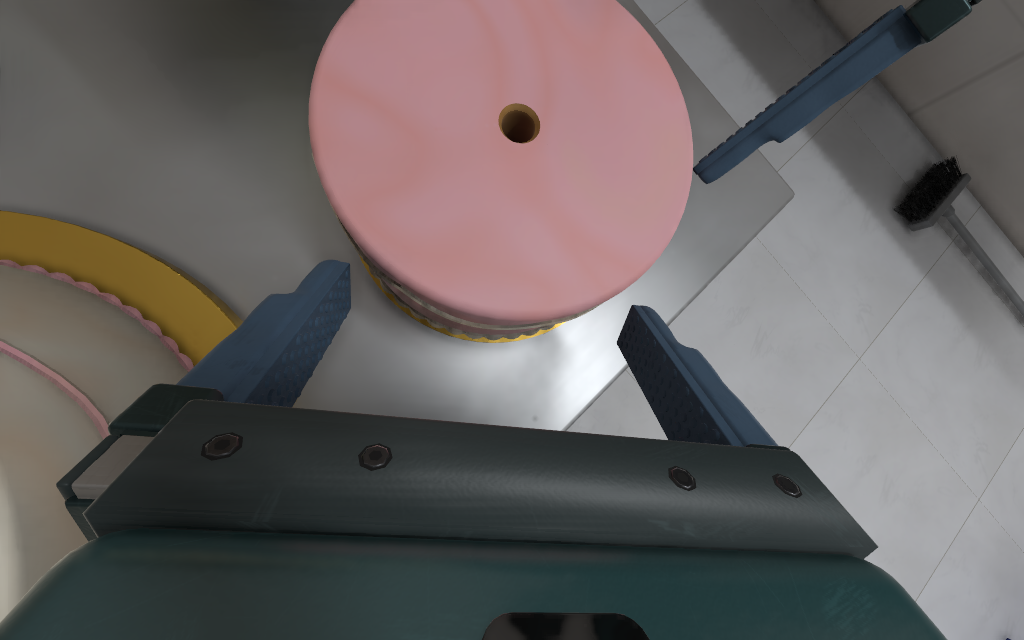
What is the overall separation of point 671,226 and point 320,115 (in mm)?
135

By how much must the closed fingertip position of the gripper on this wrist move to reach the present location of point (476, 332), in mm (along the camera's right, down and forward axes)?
(-12, 12, 44)

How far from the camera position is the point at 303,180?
0.202m

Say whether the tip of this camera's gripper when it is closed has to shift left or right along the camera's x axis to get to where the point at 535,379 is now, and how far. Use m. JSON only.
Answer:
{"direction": "right", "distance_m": 0.020}

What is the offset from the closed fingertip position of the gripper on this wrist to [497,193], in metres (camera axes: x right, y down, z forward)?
(0.001, -0.041, -0.014)

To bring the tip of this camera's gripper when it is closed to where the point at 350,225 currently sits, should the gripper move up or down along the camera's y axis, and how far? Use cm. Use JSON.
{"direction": "up", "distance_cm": 2.6}

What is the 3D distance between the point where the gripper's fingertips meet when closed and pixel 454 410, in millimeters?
78

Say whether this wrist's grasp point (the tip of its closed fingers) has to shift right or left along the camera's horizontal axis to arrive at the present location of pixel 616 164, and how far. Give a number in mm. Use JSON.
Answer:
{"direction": "right", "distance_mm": 48}

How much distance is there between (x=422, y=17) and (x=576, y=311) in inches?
4.87

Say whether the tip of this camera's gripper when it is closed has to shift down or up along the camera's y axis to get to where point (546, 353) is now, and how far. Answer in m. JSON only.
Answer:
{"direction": "down", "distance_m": 0.025}

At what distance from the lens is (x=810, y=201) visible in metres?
1.209

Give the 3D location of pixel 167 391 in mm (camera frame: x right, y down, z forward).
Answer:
(-64, 13, 70)

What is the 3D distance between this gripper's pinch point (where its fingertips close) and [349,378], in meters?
0.095

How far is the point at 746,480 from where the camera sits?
2.63 inches

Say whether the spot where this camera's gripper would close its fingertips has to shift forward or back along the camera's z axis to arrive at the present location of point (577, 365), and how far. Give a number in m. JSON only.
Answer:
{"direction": "forward", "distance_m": 0.065}

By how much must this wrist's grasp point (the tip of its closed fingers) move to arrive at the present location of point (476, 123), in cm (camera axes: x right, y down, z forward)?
(-0.6, -6.7, -1.3)

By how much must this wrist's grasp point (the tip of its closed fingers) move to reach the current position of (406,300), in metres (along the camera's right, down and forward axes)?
(-0.044, -0.004, 0.029)

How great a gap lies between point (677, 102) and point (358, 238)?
5.48 inches

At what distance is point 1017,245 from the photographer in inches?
52.81

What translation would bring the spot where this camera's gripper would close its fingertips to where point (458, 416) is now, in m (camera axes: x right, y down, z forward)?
(-0.022, 0.057, 0.050)
